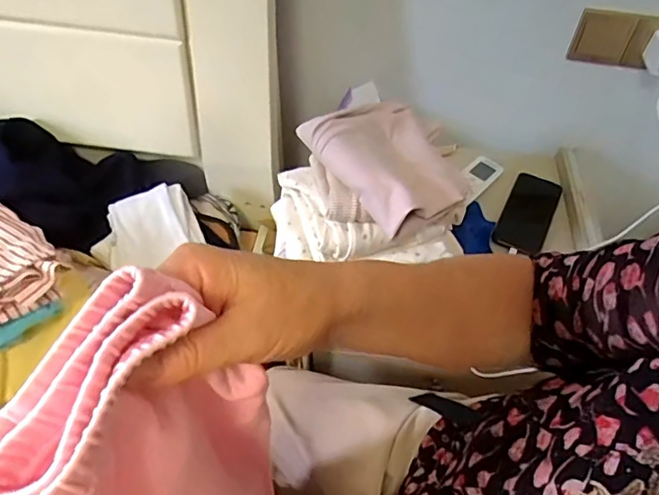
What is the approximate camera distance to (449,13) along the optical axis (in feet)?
4.125

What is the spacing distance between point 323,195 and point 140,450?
0.491 metres

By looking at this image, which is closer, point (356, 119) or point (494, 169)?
point (356, 119)

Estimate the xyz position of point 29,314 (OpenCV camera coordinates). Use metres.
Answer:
(-0.351, 0.077, 0.657)

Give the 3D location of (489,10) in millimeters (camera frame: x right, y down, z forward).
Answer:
(371, -547, 1171)

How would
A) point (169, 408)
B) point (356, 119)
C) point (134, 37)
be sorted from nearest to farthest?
point (169, 408) < point (356, 119) < point (134, 37)

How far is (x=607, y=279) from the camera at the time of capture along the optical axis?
31.7cm

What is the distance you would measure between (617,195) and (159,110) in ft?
2.744

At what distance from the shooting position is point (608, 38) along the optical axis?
2.498ft

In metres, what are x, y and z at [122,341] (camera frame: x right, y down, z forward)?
(-0.079, 0.036, 0.211)

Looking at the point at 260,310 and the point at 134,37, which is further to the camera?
the point at 134,37

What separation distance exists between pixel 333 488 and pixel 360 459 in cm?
4.5

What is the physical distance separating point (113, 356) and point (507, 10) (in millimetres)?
1199

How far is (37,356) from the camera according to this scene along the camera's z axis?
0.690 m

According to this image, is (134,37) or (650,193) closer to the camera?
(134,37)

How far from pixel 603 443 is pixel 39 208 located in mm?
761

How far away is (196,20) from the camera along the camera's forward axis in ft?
2.376

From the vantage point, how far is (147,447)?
0.779 ft

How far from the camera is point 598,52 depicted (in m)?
0.788

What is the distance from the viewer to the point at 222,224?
0.898m

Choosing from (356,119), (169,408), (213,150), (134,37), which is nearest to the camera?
(169,408)

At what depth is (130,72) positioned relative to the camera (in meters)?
0.815

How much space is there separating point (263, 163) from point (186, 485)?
0.669 m
